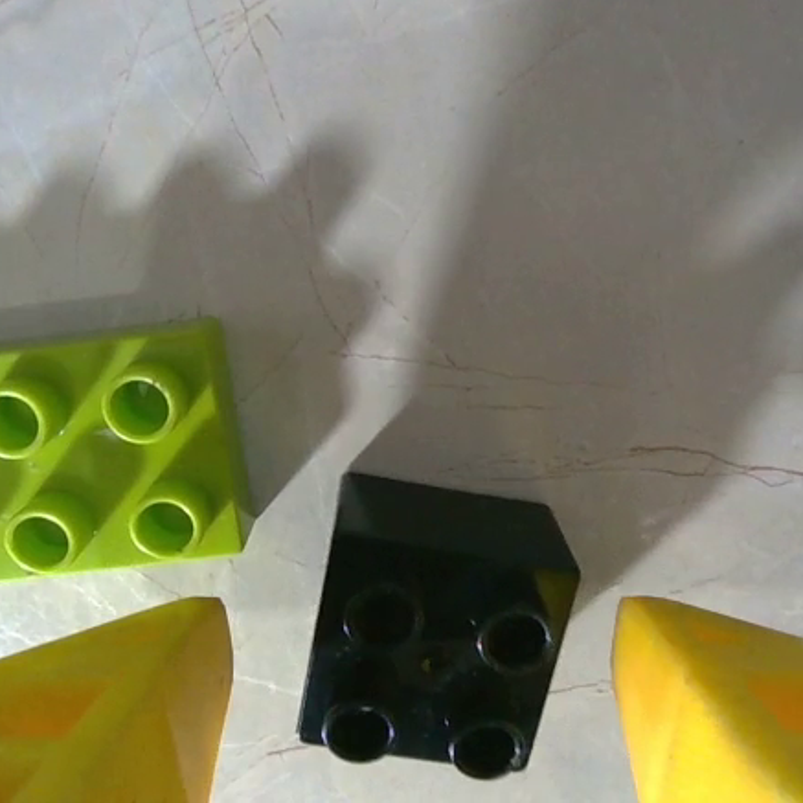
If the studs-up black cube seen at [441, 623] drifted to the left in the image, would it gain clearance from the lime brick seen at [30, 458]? No
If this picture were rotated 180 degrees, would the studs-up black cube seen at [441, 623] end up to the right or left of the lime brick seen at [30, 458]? Left
